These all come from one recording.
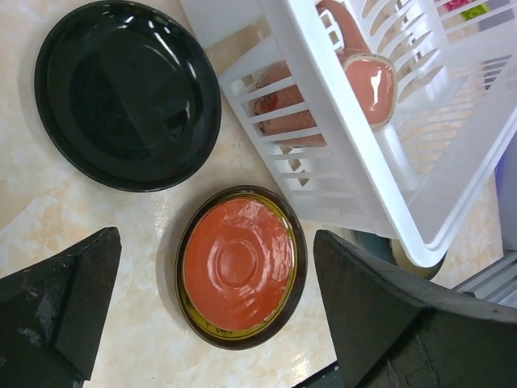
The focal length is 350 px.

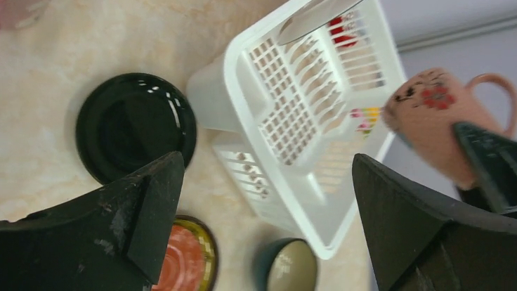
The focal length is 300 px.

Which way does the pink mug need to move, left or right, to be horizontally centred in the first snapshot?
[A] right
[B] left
[B]
